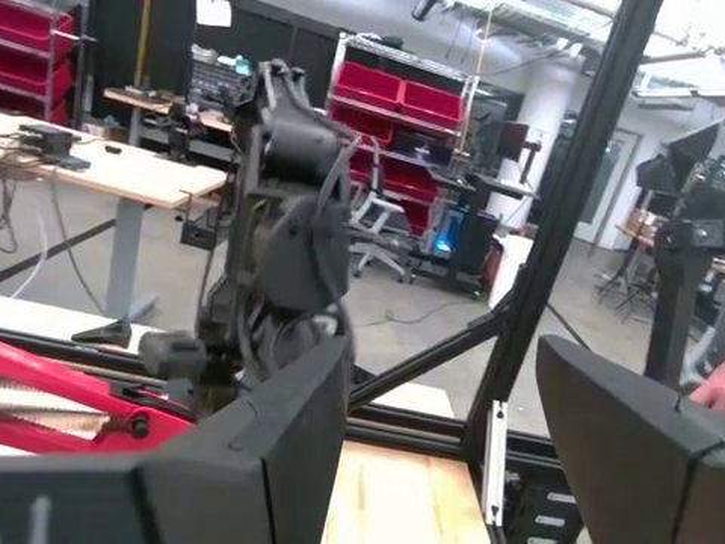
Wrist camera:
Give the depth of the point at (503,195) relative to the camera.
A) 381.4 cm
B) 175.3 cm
A)
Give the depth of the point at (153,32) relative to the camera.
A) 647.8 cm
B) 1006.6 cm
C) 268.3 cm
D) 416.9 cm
D)
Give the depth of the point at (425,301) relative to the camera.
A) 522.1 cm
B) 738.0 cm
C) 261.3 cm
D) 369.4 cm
D)
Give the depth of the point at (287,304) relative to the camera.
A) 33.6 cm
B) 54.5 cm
A)
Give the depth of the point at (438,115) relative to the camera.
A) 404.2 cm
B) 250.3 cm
A)
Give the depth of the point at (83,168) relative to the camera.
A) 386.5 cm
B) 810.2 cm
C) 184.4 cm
C)
